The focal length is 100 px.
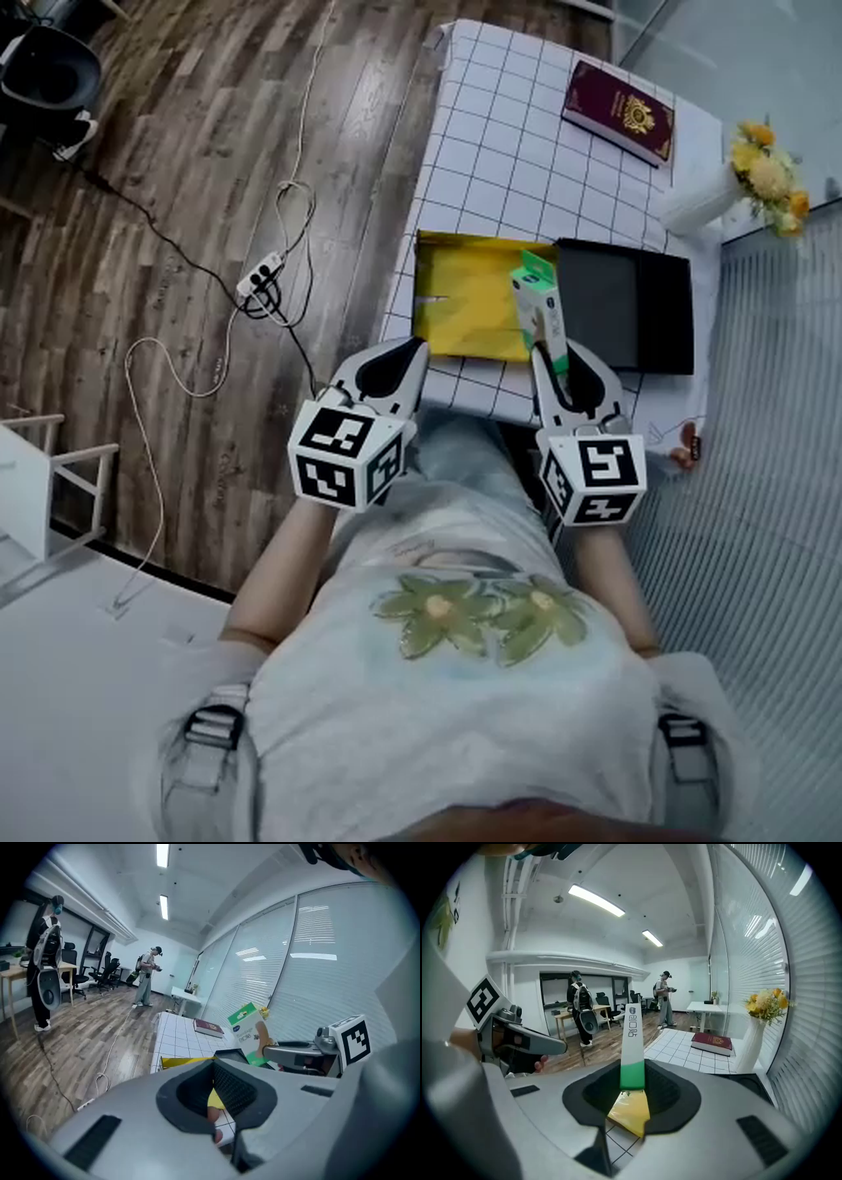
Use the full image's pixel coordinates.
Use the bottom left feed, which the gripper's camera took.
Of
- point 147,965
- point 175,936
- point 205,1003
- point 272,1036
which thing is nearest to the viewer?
point 272,1036

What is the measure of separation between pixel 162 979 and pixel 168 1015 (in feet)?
12.512

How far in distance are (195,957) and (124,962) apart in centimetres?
304.7

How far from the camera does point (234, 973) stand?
119.7 centimetres

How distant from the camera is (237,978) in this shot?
111.9 centimetres

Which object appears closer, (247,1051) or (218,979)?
(247,1051)

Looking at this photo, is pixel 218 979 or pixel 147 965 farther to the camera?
pixel 147 965

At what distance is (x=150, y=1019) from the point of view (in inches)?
79.11

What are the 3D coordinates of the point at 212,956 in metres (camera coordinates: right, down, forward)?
(0.050, -1.333, 2.210)

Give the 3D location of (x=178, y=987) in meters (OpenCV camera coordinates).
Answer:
(-1.442, -1.075, 4.189)

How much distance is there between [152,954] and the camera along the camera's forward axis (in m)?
2.211

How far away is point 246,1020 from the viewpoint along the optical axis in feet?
0.642

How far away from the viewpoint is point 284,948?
0.615 metres

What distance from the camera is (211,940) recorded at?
2746mm

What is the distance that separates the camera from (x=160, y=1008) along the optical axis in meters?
2.768

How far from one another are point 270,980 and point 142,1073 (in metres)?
1.542

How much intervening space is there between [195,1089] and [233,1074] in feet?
0.114
